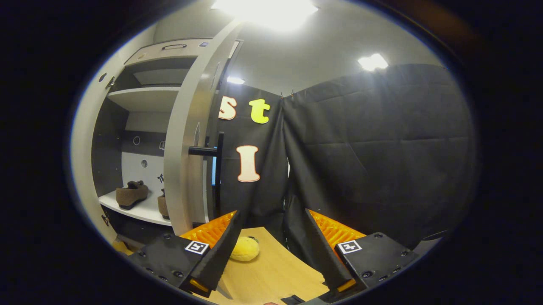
Less than 50cm between the lens and pixel (304, 173)?
A. Yes
B. No

B

What distance is pixel (345, 117) from the camera at?
A. 46.7cm
B. 75.5cm

B

distance pixel (351, 178) and pixel (234, 182)
A. 18.6cm
B. 39.2cm
C. 82.7cm

C

Roughly how far is pixel (213, 234) from pixel (261, 154) in the actual scene?
A. 106.7cm
B. 222.7cm
C. 51.2cm

A

Pixel (261, 154) is how far from the camera?
A. 175.7cm
B. 268.3cm
C. 75.3cm
D. 115.0cm

D

what is distance of pixel (213, 234) to the camera
A. 8.7cm
B. 2.6cm
C. 4.8cm
D. 1.4cm

A

Depth difference? pixel (234, 182) vs. pixel (351, 178).
A. 91.7cm
B. 23.0cm
C. 36.4cm
D. 57.8cm

C

